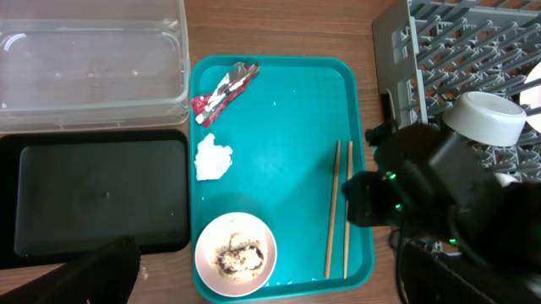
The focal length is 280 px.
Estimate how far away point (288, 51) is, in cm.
52.5
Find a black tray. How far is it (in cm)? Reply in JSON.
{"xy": [95, 185], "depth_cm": 43.1}
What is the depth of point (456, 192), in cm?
21.3
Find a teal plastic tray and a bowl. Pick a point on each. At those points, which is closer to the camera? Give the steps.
Teal plastic tray: pixel (282, 125), depth: about 49.6 cm
Bowl: pixel (235, 223), depth: about 43.0 cm
Depths: 43.0 < 49.6
Closer: bowl
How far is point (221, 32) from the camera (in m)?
0.510
